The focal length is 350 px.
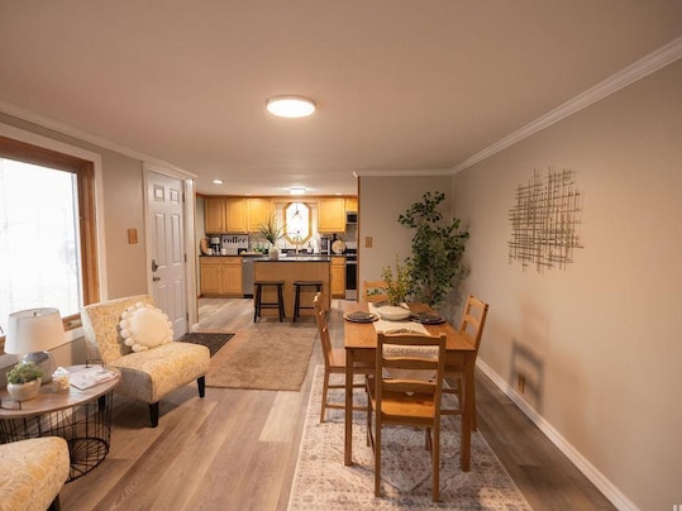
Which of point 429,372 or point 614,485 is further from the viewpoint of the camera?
point 429,372

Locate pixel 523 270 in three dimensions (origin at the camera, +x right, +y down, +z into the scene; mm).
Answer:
(1439, 117, 2859)

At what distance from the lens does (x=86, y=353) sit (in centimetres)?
274

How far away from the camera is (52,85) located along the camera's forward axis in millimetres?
1882

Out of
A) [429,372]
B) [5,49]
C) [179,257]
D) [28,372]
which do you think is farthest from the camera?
[179,257]

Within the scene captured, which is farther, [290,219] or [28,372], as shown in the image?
[290,219]

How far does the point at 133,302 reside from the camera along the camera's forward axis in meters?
2.95

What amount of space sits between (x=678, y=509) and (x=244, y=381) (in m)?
2.96

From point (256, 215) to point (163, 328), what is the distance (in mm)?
4947

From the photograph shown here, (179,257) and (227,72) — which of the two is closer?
(227,72)

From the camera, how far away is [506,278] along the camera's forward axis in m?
3.15

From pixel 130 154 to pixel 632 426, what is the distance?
4278 millimetres

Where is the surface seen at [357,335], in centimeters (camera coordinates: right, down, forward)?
(10, 52, 228)

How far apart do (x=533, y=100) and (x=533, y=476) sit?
2.23 m

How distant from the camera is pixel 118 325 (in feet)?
8.92

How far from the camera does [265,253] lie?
22.9 feet

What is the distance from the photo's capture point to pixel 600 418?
6.53 feet

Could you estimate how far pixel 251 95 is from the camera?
204cm

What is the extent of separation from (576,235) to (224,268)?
6.39 m

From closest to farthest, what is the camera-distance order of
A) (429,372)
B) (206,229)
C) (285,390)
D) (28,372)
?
(28,372)
(429,372)
(285,390)
(206,229)

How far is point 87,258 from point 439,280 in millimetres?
3657

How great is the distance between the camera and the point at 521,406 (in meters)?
2.84

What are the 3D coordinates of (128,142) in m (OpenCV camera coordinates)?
(-1.91, -1.01, 3.11)
